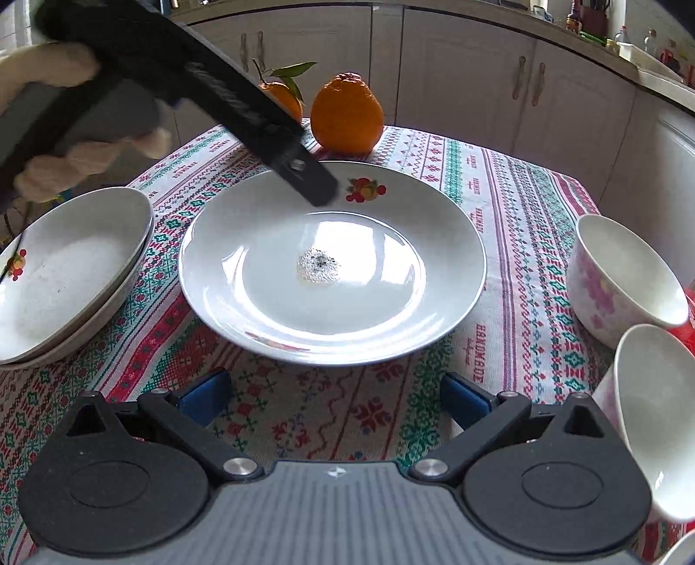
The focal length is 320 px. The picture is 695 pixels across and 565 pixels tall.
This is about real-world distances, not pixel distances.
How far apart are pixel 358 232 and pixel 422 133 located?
0.27 m

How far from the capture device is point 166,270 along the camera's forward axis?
0.676ft

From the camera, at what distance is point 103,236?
214 millimetres

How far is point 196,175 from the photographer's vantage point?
30.5 centimetres

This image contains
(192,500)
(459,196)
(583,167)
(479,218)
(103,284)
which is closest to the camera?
(192,500)

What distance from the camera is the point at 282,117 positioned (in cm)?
11.0

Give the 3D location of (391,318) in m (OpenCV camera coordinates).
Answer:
(0.030, 0.011, 0.178)

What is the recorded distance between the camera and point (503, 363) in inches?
6.34

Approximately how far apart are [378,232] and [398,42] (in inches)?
32.13

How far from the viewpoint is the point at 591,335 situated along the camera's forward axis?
16.9 centimetres

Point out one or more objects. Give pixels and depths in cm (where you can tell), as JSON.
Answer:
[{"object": "soiled plate", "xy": [332, 265], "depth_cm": 20.8}, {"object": "stacked plates", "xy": [65, 278], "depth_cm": 19.3}, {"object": "bowls", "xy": [626, 278]}]

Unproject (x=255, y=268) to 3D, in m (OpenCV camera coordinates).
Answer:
(-0.051, -0.019, 0.201)

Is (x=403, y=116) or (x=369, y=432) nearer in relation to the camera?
(x=369, y=432)

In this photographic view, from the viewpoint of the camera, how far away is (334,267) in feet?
0.68

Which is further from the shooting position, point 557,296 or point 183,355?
point 557,296

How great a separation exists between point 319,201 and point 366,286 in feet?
0.20

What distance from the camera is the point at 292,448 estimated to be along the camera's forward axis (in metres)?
0.13

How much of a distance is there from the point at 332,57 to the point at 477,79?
1.391ft
